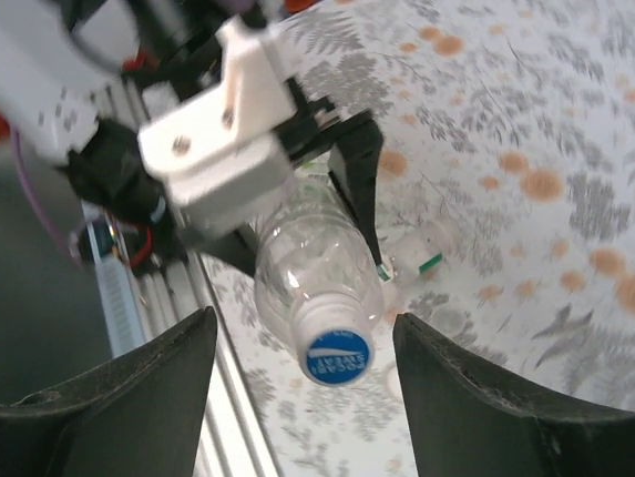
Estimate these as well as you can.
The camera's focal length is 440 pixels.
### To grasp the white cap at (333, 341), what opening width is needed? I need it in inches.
That'd be about 1.1 in.

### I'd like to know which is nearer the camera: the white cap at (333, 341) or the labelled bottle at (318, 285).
Should be the white cap.

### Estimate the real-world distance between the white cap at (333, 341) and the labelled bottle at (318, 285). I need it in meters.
Around 0.031 m.

